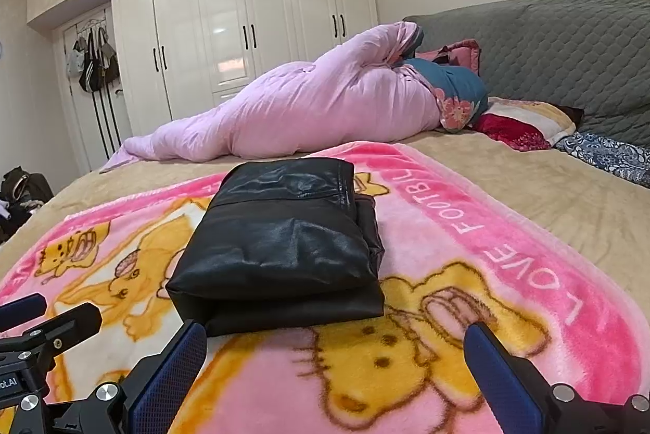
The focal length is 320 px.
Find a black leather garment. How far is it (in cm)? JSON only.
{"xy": [287, 247], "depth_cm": 28.6}
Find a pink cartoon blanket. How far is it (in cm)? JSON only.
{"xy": [351, 421], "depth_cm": 20.2}
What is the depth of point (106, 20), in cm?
203.5
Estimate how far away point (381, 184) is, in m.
0.612
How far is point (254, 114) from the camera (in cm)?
89.8
